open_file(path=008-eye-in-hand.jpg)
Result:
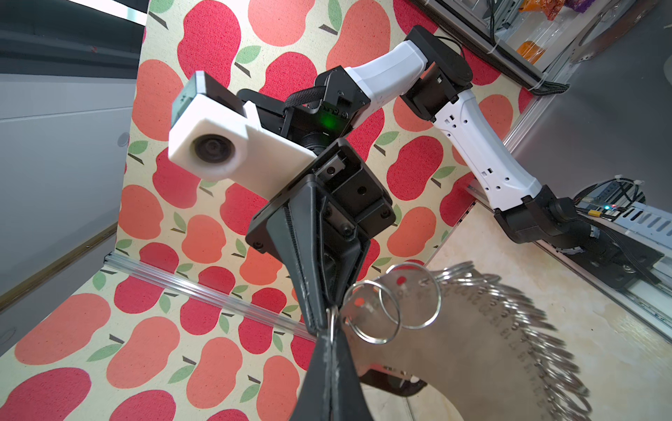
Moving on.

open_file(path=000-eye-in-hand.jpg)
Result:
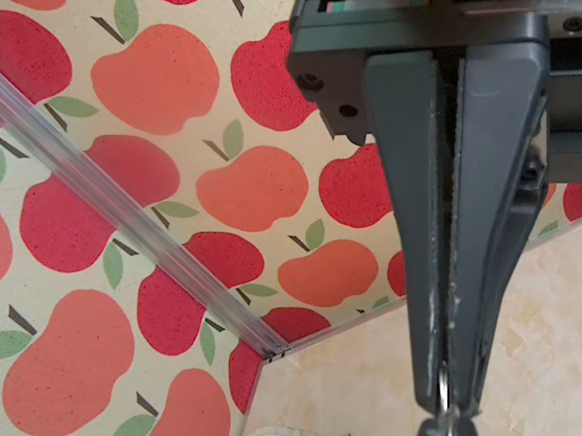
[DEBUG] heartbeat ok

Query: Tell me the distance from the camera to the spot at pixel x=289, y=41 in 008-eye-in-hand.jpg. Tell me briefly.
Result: About 0.571 m.
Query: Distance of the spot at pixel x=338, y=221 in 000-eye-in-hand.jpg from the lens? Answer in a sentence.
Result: It's roughly 0.854 m from the lens.
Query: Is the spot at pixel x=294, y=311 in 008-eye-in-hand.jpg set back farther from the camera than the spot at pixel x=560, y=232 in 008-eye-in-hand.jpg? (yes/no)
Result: yes
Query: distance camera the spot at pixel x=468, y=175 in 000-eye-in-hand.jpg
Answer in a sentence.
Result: It's roughly 0.114 m from the lens.
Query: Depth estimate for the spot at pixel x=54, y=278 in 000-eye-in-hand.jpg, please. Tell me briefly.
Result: Roughly 0.836 m.
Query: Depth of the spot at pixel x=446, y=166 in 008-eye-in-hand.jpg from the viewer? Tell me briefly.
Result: Around 0.697 m.
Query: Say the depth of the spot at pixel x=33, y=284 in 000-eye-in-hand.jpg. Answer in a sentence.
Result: It's 0.811 m away.
